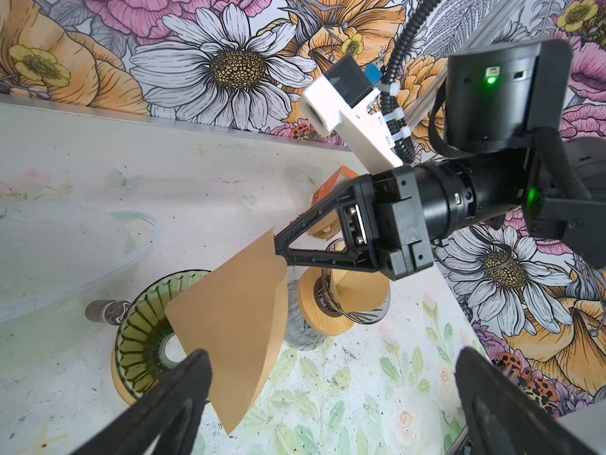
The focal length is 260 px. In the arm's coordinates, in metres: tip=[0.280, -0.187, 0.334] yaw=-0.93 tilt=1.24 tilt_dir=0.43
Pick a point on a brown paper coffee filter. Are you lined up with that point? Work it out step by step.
Brown paper coffee filter: pixel (227, 316)
Where the gripper would land if lowered straight down: (239, 409)
Gap right in the picture ≈ -0.025 m
Gap up in the picture ≈ 0.049 m
Picture right, in the arm's axes = (cos(yaw), sin(yaw)) = (cos(-0.93), sin(-0.93)) = (0.598, -0.802)
Picture up, in the arm's axes = (-sin(yaw), cos(yaw)) = (0.802, 0.598)
Move = gap right × picture right + gap up × picture up = -0.025 × (0.598, -0.802) + 0.049 × (0.802, 0.598) = (0.024, 0.049) m
New position = tip + move = (0.280, -0.187) + (0.024, 0.049) = (0.304, -0.138) m
Length of the move = √(0.024² + 0.049²) = 0.055 m
Lined up (within 0.02 m)? 0.055 ≥ 0.02, so no
